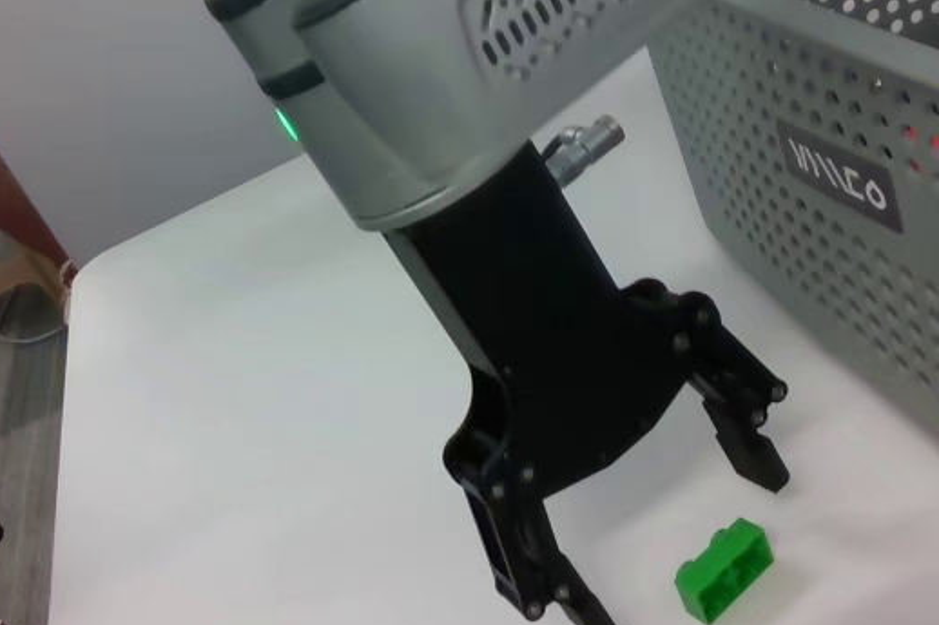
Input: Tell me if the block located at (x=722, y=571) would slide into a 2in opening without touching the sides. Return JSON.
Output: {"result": true}
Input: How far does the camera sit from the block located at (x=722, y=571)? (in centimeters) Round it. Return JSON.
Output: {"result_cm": 34}
